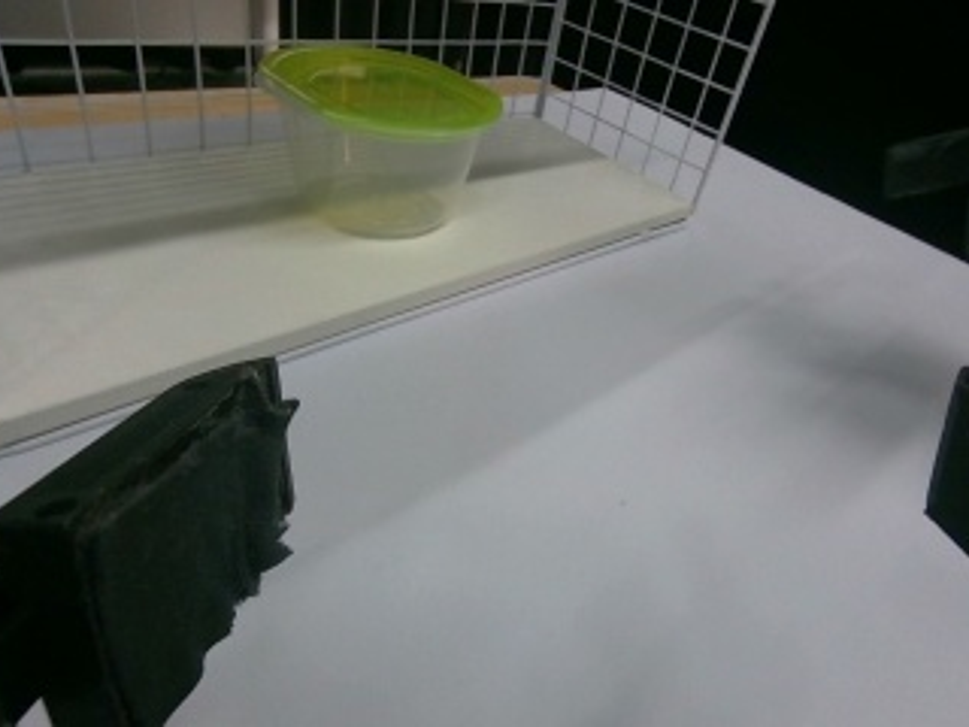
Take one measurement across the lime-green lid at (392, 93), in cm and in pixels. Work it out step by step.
Actual size ≈ 11.0 cm
Edge pixels: (263, 72), (502, 112)
Size in the image = √((502 − 263)² + (112 − 72)²) = 242 px
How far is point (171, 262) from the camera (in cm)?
26.3
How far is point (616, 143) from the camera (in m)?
0.532
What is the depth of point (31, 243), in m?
0.251
